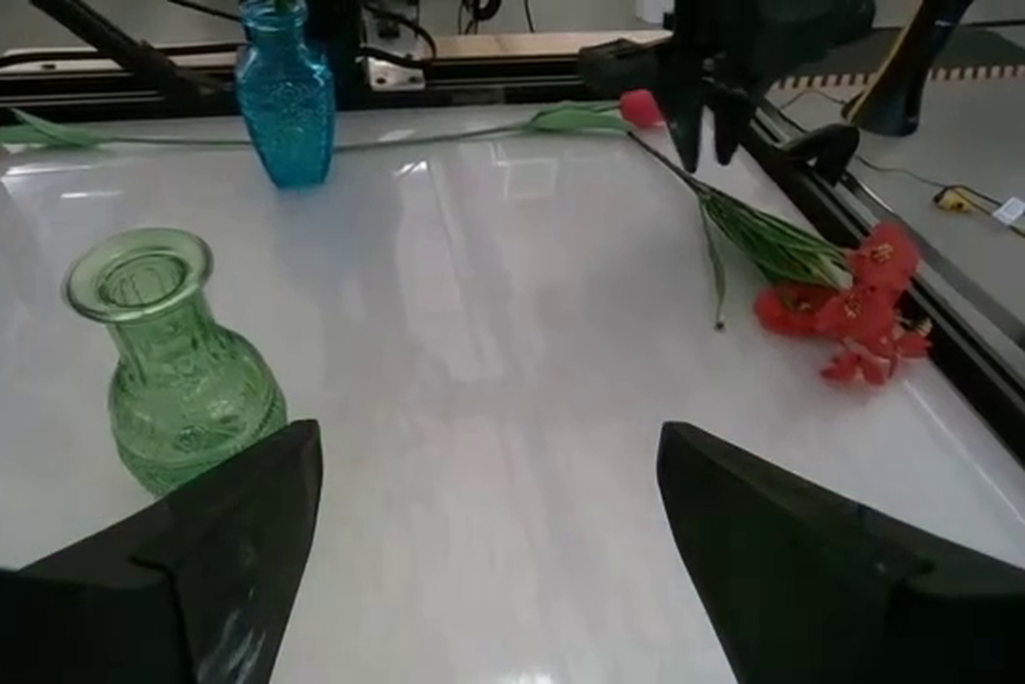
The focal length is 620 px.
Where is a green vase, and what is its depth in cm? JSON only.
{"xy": [196, 407], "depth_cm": 24.3}
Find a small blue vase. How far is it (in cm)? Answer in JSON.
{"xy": [285, 82], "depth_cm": 43.1}
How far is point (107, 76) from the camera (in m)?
0.582
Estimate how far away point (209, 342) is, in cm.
24.2
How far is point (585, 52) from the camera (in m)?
0.393
